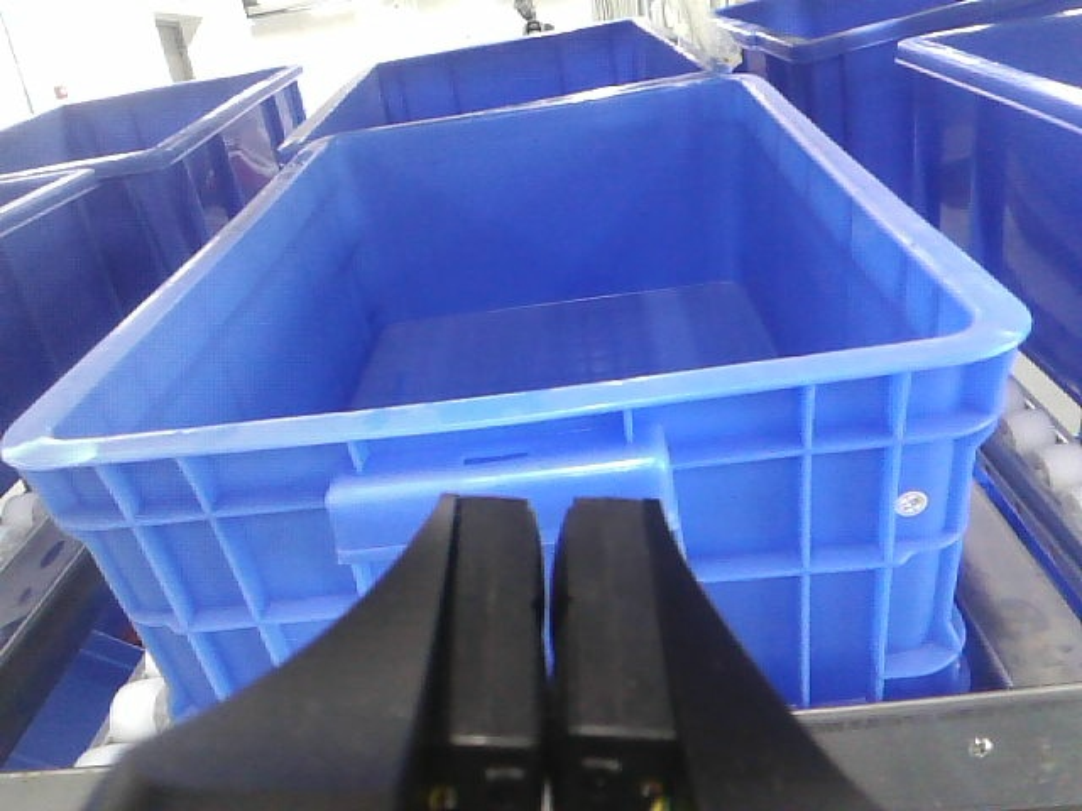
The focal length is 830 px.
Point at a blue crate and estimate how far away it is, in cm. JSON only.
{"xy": [584, 299], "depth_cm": 65.8}
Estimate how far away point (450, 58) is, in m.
0.942
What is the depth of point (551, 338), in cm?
61.2
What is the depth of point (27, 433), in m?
0.268
